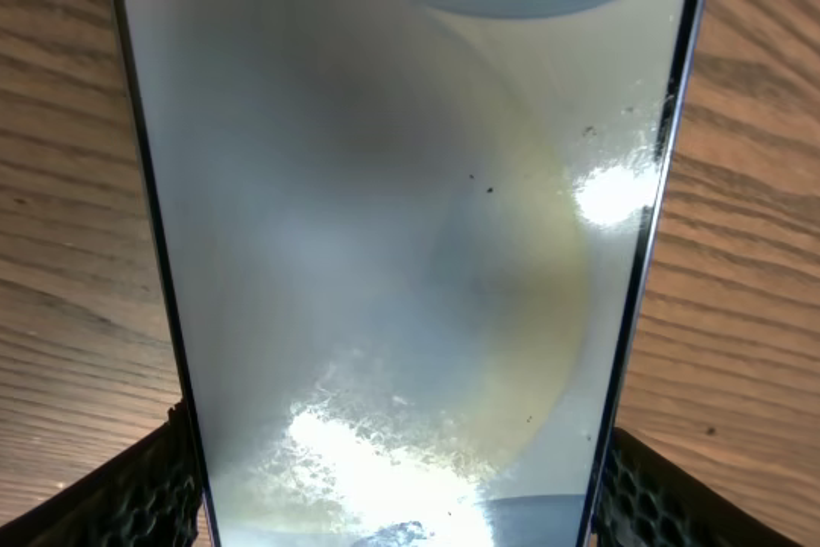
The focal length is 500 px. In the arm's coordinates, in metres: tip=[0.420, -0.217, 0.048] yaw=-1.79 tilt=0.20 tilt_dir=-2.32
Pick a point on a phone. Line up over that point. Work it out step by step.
Phone: pixel (407, 149)
Where the gripper would land: (398, 449)
Offset right in the picture: about 0.001 m
Offset up in the picture: about 0.058 m
Picture right, in the arm's axes = (cos(yaw), sin(yaw)) = (cos(-1.79), sin(-1.79)) = (-0.217, -0.976)
Picture up, in the arm's axes = (-sin(yaw), cos(yaw)) = (0.976, -0.217)
Move = offset right * picture right + offset up * picture up = 0.001 * (-0.217, -0.976) + 0.058 * (0.976, -0.217) = (0.056, -0.014) m
Target = tip + move = (0.420, -0.217) + (0.056, -0.014) = (0.476, -0.231) m
Length of the move = sqrt(0.056^2 + (-0.014)^2) = 0.058 m
Lined up already (within 0.02 m)? 0.058 >= 0.02, so no
